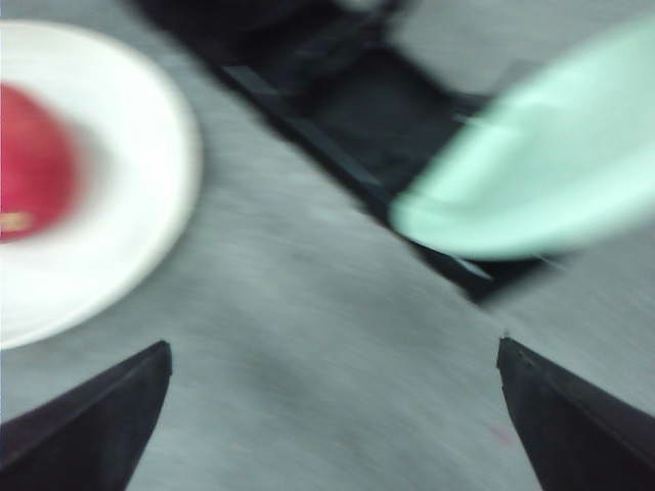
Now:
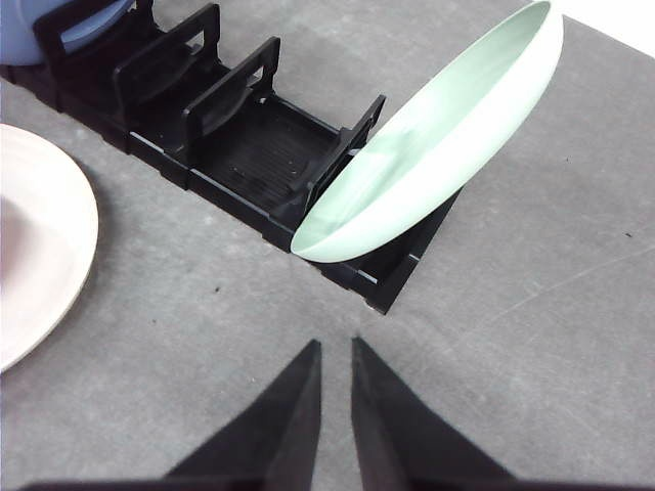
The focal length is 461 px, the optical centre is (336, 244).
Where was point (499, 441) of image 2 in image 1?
hidden
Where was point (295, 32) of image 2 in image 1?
out of view
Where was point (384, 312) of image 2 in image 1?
[483, 310]
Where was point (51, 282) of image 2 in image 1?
[133, 225]
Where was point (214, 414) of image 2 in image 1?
[293, 396]
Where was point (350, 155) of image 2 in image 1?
[469, 126]
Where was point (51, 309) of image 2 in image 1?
[134, 256]
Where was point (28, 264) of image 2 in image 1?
[108, 200]
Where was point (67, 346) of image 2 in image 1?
[145, 297]
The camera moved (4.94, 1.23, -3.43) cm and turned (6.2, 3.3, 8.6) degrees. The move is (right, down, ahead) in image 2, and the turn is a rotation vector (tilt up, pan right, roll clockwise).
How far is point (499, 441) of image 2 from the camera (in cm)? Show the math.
Match in image 1: hidden, so can't triangulate
Depth: about 29.5 cm
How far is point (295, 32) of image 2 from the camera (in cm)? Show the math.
Match in image 1: out of view, so can't triangulate
Depth: about 46.7 cm
